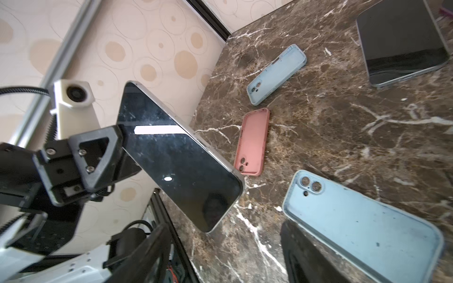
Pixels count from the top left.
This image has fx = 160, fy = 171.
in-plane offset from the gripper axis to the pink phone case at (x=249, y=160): 2 in right, 4 in down
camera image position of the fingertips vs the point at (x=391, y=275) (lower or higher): higher
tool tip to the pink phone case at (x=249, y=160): 10 in
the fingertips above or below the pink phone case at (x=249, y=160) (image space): below
